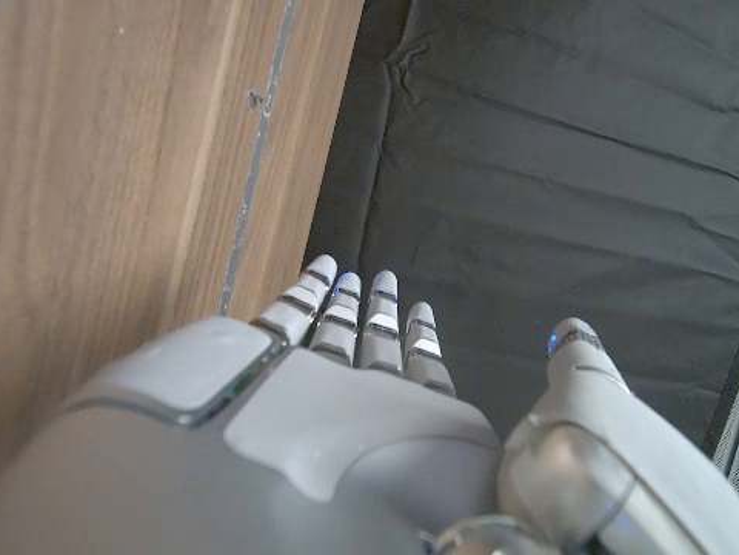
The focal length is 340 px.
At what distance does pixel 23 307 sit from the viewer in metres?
0.145

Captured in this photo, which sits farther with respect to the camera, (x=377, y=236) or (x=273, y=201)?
(x=377, y=236)

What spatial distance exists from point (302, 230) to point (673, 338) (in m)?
0.680

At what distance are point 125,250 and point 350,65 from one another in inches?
18.63

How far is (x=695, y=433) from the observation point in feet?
1.906

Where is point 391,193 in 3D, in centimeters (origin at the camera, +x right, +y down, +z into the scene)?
(4.0, -12.6, 56.1)

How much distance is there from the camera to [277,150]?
0.352 m

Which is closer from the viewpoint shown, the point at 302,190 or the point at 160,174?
the point at 160,174

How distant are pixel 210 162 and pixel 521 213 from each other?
0.475 m

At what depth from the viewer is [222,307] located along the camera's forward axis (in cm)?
31.7

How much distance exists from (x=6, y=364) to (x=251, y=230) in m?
0.207

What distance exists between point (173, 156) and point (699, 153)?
29.83 inches

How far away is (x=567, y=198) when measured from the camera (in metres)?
0.546

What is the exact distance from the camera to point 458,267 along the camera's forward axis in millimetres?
568

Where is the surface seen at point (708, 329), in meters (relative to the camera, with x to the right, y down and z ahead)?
(0.633, 0.088, 0.557)

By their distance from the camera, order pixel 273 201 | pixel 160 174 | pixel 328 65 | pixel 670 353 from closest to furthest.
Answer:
1. pixel 160 174
2. pixel 273 201
3. pixel 328 65
4. pixel 670 353

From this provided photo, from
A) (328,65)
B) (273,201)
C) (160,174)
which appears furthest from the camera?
(328,65)

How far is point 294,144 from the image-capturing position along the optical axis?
0.398 metres

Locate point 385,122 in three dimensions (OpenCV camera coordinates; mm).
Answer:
(29, -226, 552)

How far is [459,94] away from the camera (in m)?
0.541

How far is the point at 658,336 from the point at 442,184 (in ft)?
1.564

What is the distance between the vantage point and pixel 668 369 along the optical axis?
1.870 ft

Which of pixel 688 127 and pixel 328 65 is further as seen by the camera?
pixel 688 127
